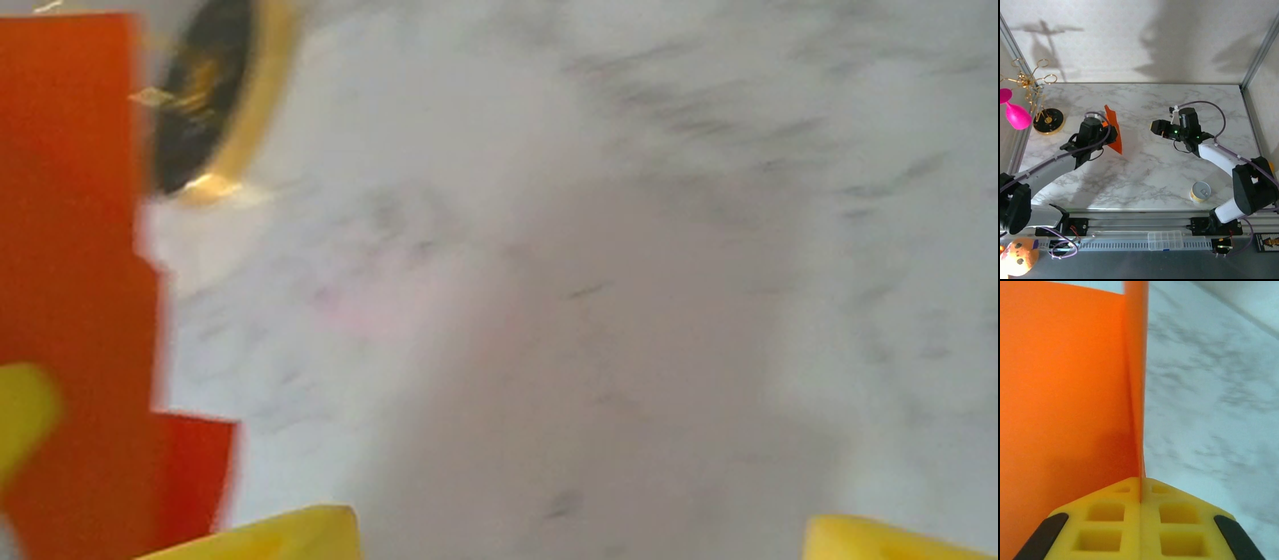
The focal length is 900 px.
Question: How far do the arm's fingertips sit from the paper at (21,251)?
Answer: about 17.6 cm

